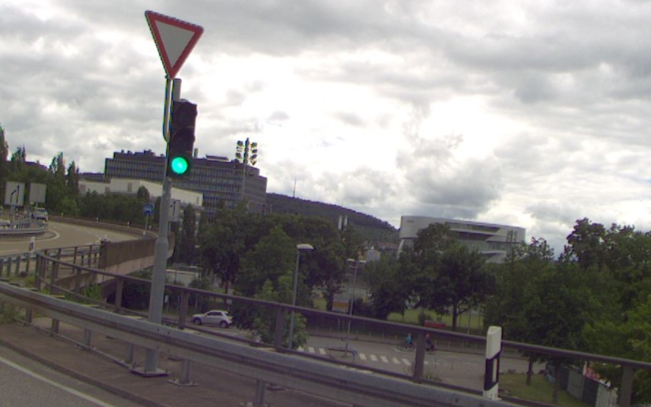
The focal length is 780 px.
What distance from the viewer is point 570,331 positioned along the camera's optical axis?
54.0 metres

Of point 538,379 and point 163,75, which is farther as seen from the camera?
point 538,379

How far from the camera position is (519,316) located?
54.1 metres

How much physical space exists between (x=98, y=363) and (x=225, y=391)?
2.09 m

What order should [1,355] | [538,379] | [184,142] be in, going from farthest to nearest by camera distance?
[538,379]
[1,355]
[184,142]

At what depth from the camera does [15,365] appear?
9466mm

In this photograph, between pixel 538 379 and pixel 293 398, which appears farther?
pixel 538 379

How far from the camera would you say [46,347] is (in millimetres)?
10877

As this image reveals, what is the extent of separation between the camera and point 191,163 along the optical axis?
30.6ft

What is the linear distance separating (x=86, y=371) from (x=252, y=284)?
145ft

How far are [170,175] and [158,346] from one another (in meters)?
1.98

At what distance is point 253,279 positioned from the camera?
51020 millimetres

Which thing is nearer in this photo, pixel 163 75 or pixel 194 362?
pixel 194 362

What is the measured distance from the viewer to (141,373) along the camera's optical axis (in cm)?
930

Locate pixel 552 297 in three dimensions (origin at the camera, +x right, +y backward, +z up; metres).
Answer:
(15.36, -52.72, -6.15)

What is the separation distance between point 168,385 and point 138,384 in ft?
1.11

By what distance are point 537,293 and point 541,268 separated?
5987mm

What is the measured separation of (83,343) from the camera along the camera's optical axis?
11.5 metres

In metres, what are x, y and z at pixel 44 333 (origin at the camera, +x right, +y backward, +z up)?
(-4.51, -12.20, -2.00)

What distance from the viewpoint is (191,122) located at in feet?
30.8

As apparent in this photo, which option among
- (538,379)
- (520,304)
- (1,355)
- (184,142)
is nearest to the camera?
(184,142)

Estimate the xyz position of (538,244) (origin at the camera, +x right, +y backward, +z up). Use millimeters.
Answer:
(16982, -62489, -3168)

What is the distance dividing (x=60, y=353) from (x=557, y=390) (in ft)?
159
